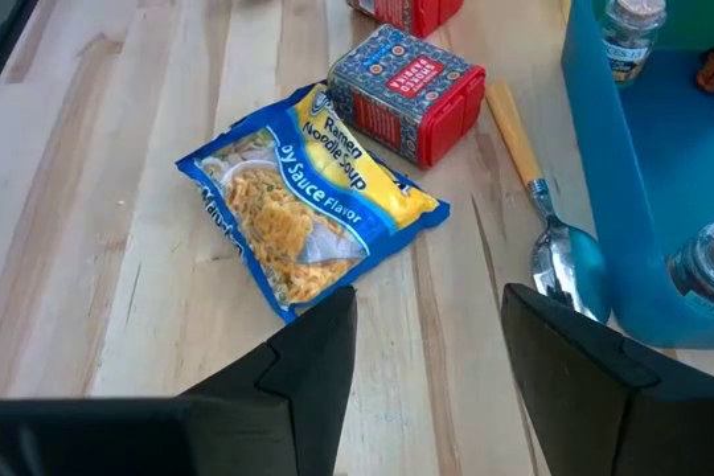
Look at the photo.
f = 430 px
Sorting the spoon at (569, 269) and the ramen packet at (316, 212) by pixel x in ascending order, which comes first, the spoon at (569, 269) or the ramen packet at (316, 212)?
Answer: the ramen packet
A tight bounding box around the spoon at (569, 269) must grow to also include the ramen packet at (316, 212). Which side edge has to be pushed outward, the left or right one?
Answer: left
